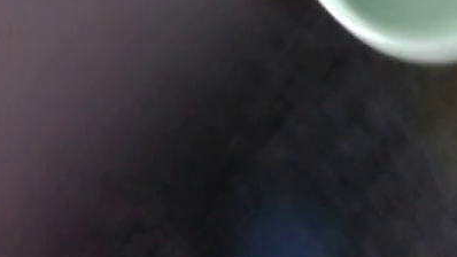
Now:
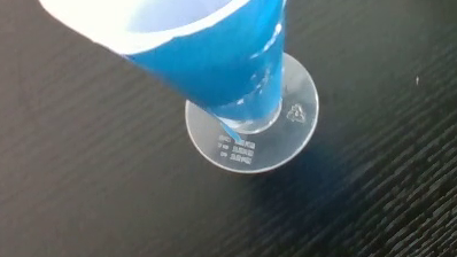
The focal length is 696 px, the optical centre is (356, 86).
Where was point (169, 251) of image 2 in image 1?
out of view
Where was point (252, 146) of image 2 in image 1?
out of view
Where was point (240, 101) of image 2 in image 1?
out of view
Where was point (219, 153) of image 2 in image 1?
out of view
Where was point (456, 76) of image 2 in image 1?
out of view
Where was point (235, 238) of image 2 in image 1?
out of view
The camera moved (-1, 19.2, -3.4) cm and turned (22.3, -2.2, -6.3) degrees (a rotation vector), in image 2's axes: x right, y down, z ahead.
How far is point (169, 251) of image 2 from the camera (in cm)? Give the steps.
Match in image 1: out of view, so can't triangulate
Depth ≈ 25.2 cm
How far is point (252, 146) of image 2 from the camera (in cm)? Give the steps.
Match in image 1: out of view, so can't triangulate
Depth ≈ 26.2 cm
